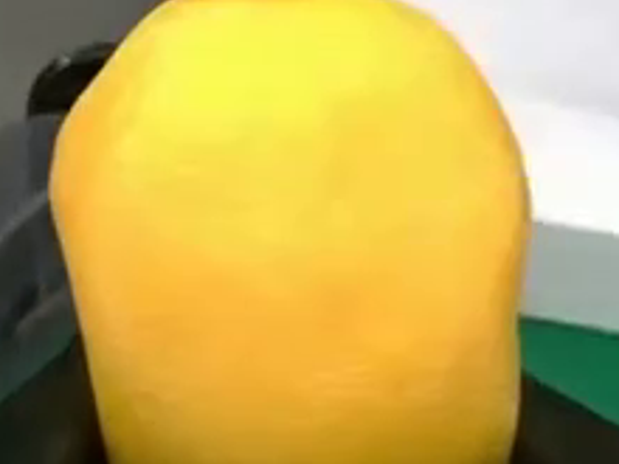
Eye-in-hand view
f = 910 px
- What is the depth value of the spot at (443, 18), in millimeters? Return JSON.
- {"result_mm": 396}
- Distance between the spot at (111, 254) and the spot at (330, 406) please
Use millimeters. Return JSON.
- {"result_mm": 22}
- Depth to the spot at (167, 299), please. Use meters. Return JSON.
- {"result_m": 0.074}
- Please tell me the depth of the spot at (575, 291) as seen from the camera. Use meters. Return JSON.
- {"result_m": 0.346}
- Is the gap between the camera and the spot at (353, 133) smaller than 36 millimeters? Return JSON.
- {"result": false}
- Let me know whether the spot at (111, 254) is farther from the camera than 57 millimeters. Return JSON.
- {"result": true}
